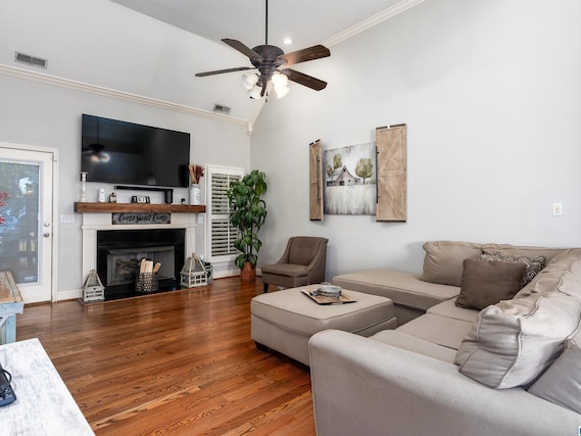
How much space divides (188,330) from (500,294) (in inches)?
112

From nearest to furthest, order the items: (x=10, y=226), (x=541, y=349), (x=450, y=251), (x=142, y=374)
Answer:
(x=541, y=349)
(x=142, y=374)
(x=450, y=251)
(x=10, y=226)

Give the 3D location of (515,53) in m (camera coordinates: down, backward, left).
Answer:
(-1.64, -3.37, -2.23)

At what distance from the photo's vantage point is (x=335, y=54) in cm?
496

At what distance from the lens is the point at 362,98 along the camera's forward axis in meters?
4.63

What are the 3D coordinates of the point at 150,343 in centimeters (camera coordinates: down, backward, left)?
(118, -305, 132)

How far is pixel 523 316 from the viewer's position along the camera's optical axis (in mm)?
1048

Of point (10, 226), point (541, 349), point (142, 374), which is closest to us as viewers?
point (541, 349)

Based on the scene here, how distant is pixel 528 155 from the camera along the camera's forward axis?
3302 mm

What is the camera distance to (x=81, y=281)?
4.59 m

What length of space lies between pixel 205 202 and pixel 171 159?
100 centimetres

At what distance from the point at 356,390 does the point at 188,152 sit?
5086 millimetres

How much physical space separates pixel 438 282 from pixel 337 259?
69.8 inches

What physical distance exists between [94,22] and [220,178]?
2.96m

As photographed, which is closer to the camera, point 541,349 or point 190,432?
point 541,349

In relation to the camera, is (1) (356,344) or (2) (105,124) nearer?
(1) (356,344)

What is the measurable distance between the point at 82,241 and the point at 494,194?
5246mm

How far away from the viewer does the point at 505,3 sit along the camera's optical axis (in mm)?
3420

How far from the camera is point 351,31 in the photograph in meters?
4.68

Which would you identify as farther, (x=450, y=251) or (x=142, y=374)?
(x=450, y=251)

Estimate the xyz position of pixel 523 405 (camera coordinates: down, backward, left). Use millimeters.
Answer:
(530, -956, -655)

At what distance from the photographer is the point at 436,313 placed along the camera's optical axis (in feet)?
8.33

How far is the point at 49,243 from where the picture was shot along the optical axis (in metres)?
4.35
